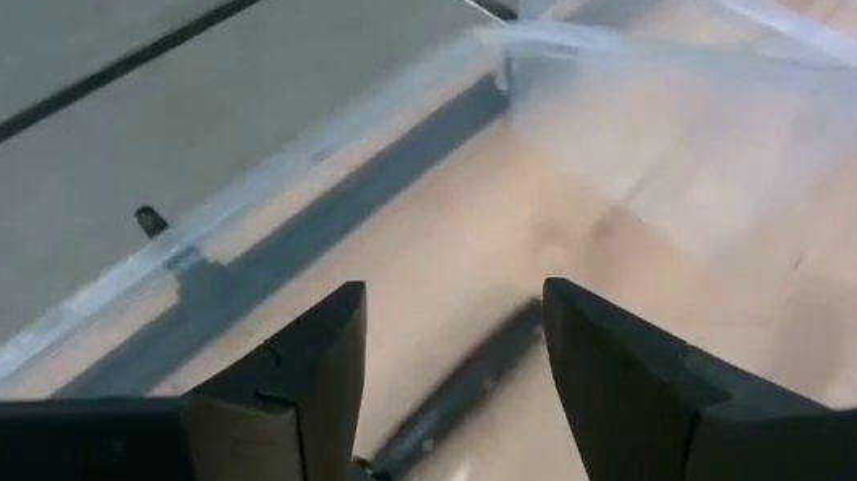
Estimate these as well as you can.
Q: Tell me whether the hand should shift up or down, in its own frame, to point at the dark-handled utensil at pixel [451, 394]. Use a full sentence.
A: In the gripper frame, pointing straight at the dark-handled utensil at pixel [451, 394] requires the gripper to move down.
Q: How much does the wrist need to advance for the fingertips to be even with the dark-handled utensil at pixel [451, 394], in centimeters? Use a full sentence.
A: Along the tool axis, the dark-handled utensil at pixel [451, 394] sits beyond the tool tip by 11.0 cm.
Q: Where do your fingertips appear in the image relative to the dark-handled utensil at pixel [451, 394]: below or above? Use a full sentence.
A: The fingertips appear above the dark-handled utensil at pixel [451, 394] in the image.
